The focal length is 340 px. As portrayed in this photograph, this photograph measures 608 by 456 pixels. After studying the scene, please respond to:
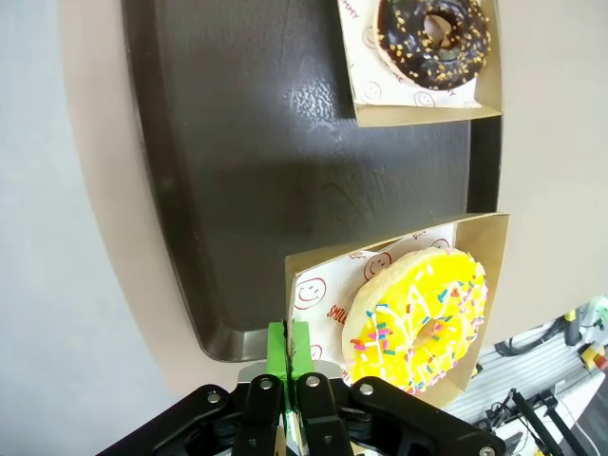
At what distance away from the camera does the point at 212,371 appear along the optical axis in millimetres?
347

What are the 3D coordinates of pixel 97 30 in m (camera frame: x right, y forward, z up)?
(-0.160, 0.200, 0.157)

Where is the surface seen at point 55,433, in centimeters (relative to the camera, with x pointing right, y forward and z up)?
(-125.7, 119.2, -102.2)

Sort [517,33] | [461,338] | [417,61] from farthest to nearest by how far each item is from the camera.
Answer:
[517,33]
[417,61]
[461,338]

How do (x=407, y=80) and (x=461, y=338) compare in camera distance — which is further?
(x=407, y=80)

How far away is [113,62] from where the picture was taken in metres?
0.21

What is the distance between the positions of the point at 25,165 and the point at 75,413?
3.772ft

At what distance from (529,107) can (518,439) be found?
3.287 feet

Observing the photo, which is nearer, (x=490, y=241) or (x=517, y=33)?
(x=490, y=241)

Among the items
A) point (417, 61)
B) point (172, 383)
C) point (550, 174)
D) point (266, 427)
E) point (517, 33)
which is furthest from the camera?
point (172, 383)

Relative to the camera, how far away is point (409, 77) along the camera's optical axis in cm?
21.9

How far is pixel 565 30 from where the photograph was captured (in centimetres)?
23.8

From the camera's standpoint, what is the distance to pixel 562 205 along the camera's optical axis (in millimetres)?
327

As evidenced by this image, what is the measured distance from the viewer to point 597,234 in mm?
359

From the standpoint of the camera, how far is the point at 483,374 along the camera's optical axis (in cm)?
65.9

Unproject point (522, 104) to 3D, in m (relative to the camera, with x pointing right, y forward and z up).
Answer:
(0.212, 0.270, 0.123)

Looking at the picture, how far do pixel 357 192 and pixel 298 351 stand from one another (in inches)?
7.34

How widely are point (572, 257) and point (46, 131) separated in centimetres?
62.0

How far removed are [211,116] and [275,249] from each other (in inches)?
4.83

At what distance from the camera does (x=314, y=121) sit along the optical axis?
0.832 feet

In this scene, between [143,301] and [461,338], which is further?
[143,301]

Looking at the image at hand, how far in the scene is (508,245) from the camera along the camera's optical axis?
33.6 cm

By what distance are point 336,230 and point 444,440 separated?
226mm
